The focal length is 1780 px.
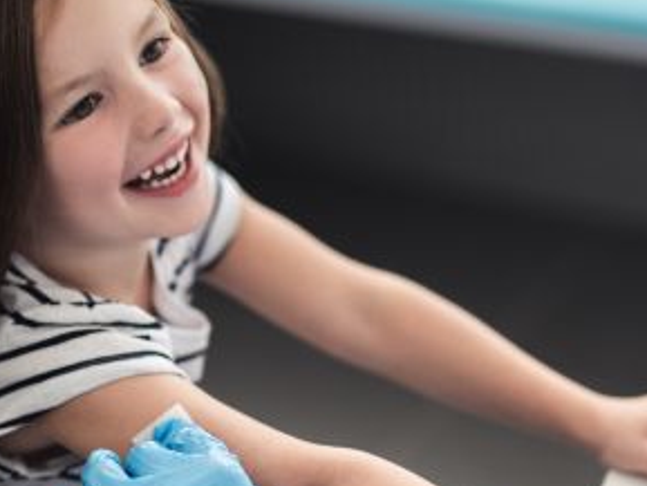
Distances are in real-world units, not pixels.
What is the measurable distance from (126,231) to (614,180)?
189 cm

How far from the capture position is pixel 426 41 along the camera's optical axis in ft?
10.2

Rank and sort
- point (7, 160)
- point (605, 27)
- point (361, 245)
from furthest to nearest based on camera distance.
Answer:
1. point (361, 245)
2. point (605, 27)
3. point (7, 160)

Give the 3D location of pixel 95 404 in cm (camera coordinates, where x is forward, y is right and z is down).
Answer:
(127, -16, 12)

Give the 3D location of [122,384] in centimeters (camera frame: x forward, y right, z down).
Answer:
(127, -14, 10)

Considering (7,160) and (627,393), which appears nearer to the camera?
(7,160)

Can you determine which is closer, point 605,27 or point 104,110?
point 104,110

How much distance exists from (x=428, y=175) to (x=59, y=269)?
1.92 metres

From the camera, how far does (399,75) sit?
3.15 m

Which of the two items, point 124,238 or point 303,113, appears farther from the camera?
point 303,113

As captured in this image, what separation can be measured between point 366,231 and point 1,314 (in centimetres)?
183

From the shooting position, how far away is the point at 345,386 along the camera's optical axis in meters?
2.78

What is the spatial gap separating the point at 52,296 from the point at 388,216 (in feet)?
6.16

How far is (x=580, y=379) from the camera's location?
2740 millimetres

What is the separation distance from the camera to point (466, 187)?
3.22m

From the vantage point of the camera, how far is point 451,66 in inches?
122

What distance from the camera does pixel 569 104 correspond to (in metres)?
3.03

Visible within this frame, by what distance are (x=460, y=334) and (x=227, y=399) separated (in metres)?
1.19

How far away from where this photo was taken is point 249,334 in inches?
114

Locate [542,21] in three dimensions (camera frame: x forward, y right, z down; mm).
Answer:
(2440, 298, -300)

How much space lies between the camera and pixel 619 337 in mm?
2837

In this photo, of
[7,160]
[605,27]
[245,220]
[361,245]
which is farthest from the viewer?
[361,245]

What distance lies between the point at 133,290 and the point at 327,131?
1899 millimetres
